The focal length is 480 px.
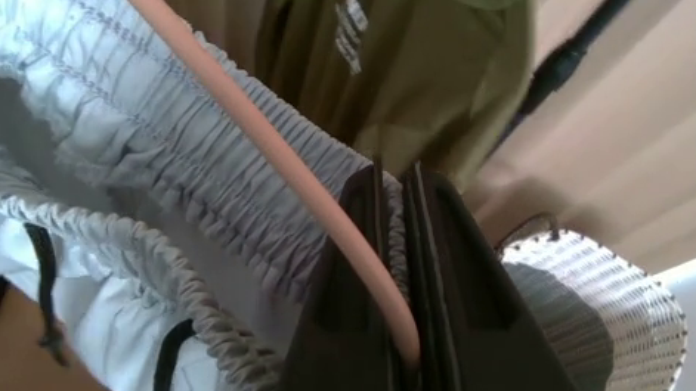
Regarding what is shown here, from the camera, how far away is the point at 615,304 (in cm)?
91.0

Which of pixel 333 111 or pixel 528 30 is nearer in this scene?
pixel 528 30

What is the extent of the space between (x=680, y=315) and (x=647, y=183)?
0.266 meters

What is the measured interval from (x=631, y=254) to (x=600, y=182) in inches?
14.63

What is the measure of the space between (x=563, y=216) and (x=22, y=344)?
1.167 metres

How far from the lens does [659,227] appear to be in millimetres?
1095

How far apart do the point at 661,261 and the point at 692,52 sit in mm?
761

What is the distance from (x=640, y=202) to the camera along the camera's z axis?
1.019m

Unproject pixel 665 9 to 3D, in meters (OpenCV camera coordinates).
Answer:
(0.411, -0.241, 0.612)

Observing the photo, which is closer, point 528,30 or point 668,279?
point 528,30

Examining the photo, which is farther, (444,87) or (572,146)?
(572,146)

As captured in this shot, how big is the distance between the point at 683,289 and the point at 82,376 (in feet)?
4.624

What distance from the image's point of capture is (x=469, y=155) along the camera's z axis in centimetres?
32.7

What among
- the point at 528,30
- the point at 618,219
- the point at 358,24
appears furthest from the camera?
the point at 618,219

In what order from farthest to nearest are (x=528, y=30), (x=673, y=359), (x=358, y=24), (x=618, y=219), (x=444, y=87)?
1. (x=618, y=219)
2. (x=673, y=359)
3. (x=358, y=24)
4. (x=444, y=87)
5. (x=528, y=30)

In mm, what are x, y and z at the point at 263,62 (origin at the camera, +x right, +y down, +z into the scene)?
(-131, -210, 772)

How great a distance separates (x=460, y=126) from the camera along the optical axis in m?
0.325

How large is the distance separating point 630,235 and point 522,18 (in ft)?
3.501

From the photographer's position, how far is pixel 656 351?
0.842 metres

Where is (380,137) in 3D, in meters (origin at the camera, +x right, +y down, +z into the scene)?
(0.028, -0.047, 0.402)

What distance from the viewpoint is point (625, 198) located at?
1.010 meters

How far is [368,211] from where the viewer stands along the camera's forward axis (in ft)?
0.373

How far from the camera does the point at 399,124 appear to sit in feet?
1.254
